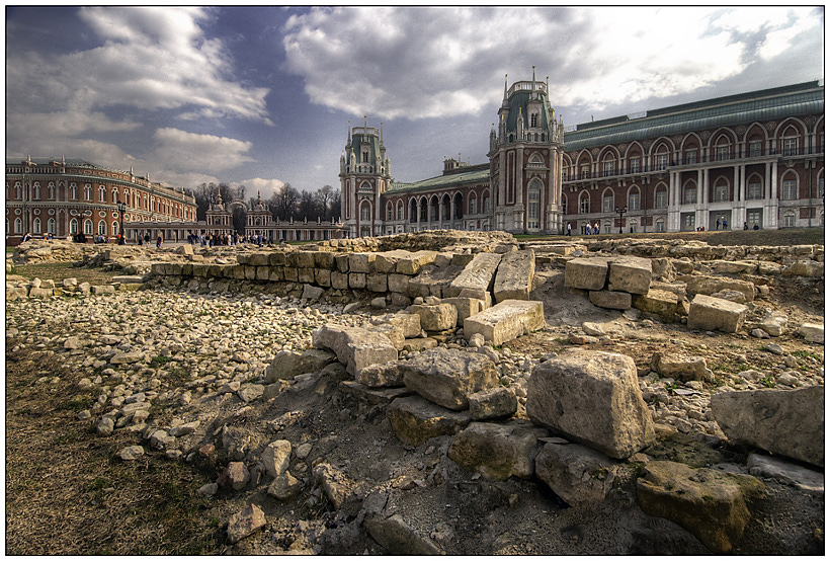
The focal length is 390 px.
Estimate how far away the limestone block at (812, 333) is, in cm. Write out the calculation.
Edge pixels: (798, 333), (824, 333)
Real size ≈ 31.6 cm
Apparent size = 824 - 798 = 26 px
Distance from the camera = focal length × real size / apparent size = 390 × 31.6 / 26 = 474.0 cm
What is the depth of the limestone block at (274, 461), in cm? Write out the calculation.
Edge pixels: (276, 440), (276, 477)
Real size ≈ 29.1 cm
Apparent size = 477 - 440 = 37 px
Distance from the camera = focal length × real size / apparent size = 390 × 29.1 / 37 = 306.7 cm
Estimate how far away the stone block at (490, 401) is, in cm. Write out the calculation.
Edge pixels: (468, 407), (517, 400)
Real size ≈ 37.5 cm
Apparent size = √((517 - 468)² + (407 - 400)²) = 49 px
Distance from the camera = focal length × real size / apparent size = 390 × 37.5 / 49 = 298.5 cm
